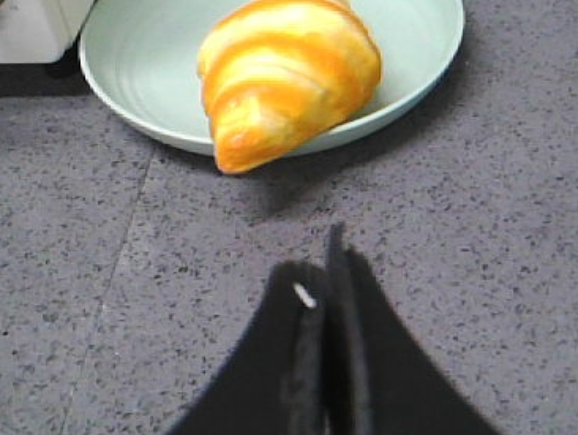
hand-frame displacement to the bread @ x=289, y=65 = left 12 mm, down 24 mm, forward 202 mm
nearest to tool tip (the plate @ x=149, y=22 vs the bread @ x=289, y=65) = the bread
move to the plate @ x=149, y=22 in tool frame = left 94 mm, down 38 mm, forward 325 mm
